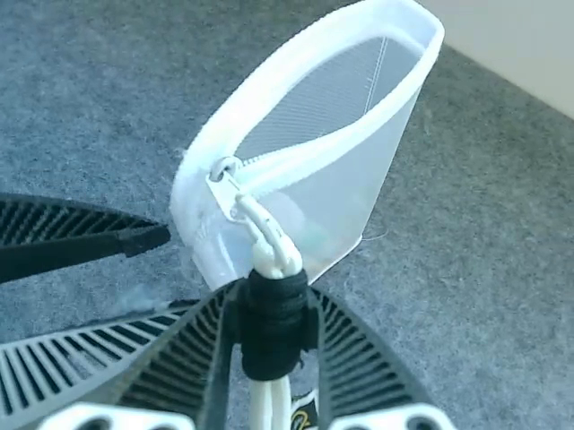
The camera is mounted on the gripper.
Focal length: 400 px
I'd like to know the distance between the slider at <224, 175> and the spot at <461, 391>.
10.4 inches

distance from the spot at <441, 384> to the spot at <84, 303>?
10.7 inches

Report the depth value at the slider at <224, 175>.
5.2 inches

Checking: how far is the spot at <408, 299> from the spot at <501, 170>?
6.5 inches

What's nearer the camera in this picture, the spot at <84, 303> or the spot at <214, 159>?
the spot at <214, 159>

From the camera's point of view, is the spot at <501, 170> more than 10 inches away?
yes

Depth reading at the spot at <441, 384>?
11.8 inches

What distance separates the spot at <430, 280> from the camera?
13.2 inches

